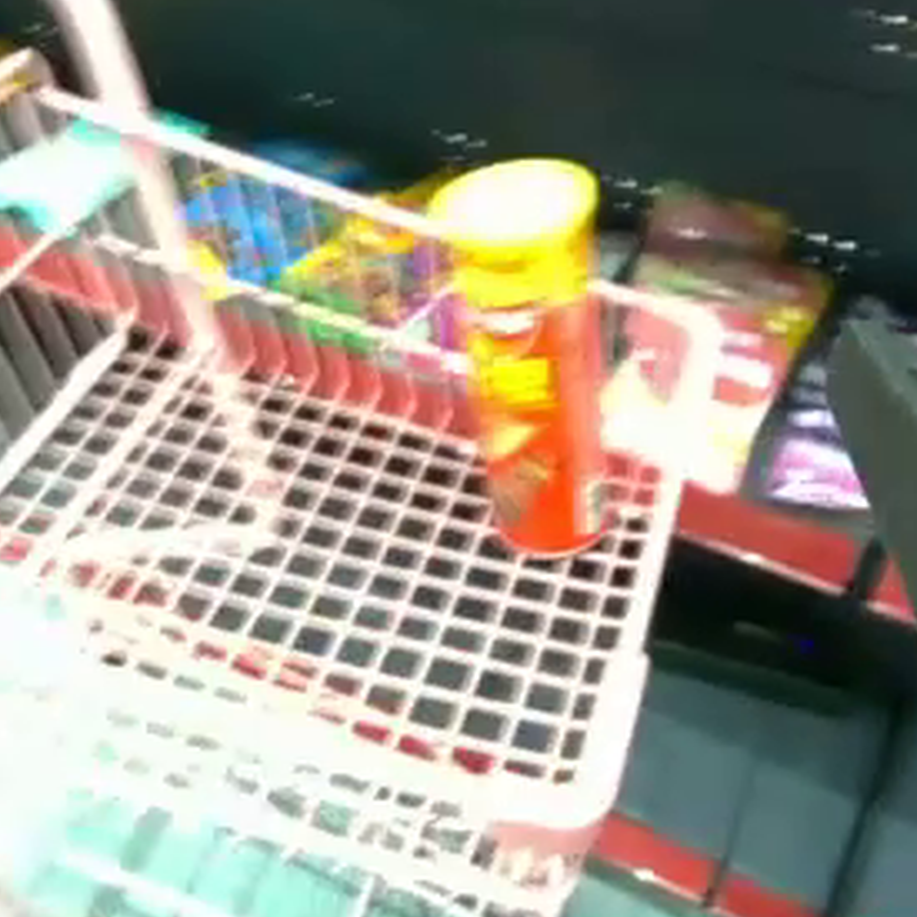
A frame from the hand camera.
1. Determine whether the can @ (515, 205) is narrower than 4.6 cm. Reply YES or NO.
NO.
